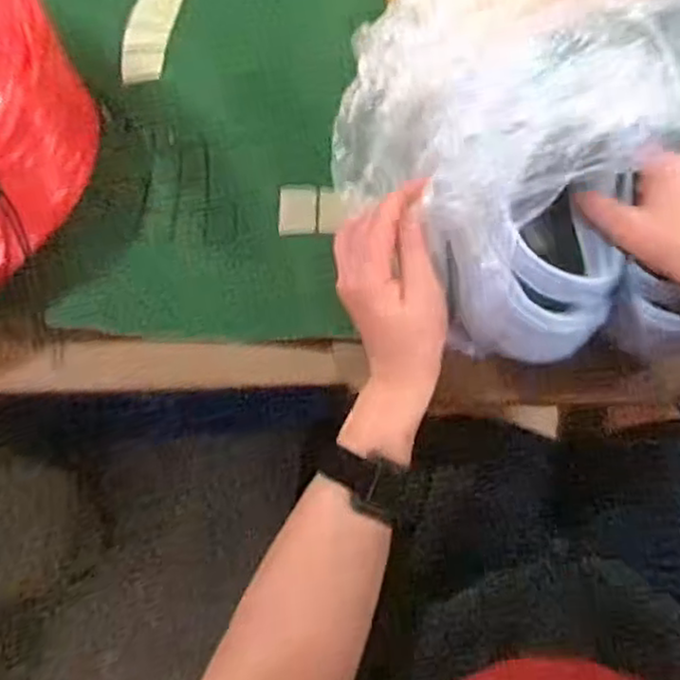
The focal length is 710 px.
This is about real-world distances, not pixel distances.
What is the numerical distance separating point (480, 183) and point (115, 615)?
0.963 metres

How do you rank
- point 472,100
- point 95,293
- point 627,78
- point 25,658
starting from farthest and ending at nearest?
point 25,658 > point 95,293 > point 472,100 > point 627,78

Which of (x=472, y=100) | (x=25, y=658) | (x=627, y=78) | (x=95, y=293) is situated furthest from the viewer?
(x=25, y=658)

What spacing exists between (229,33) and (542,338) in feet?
1.397

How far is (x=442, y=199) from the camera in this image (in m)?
0.459

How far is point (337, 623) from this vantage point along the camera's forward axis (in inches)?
17.77

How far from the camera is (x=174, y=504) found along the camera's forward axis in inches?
47.81

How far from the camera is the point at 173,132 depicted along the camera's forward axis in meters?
0.626

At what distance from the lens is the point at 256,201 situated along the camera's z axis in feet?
1.963

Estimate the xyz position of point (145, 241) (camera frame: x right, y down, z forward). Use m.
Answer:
(-0.156, -0.084, 0.595)

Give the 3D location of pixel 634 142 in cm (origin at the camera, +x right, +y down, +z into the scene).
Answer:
(19.1, -12.8, 43.2)

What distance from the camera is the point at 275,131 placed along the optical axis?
0.624 meters

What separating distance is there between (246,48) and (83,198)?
20.2 cm

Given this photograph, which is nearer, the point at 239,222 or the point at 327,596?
the point at 327,596

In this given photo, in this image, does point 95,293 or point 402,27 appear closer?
point 402,27

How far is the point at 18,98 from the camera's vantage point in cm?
51.5

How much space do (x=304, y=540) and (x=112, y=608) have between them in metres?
0.821

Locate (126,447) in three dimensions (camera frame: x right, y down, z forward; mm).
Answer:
(-323, 154, 1182)

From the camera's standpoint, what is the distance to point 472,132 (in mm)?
458

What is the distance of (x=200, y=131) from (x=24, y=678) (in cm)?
87.2

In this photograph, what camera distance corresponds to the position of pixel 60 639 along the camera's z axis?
44.89 inches

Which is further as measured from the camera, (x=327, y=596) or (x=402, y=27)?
(x=402, y=27)

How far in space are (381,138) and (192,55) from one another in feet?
0.769
